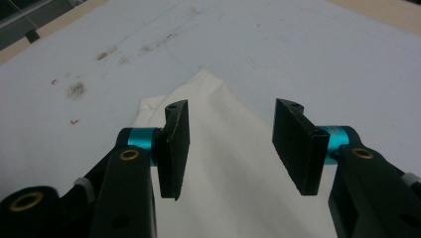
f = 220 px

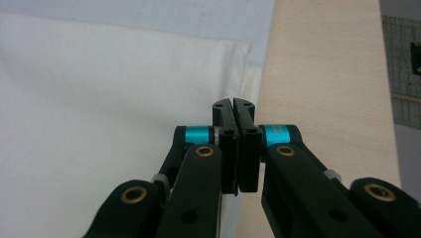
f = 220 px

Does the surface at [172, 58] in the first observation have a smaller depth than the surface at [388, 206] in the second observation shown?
No

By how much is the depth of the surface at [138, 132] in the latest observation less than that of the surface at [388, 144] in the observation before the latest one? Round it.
0.03 meters

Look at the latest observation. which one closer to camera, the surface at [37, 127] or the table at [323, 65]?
The surface at [37, 127]

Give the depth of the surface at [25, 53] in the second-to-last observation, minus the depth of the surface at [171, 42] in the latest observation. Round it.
0.19 meters

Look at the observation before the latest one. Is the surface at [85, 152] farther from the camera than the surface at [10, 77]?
No

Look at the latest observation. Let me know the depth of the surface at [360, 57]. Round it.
0.20 meters

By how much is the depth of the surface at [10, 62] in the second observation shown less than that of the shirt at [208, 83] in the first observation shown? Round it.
0.07 meters

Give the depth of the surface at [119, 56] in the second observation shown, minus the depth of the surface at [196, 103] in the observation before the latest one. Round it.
-0.06 meters

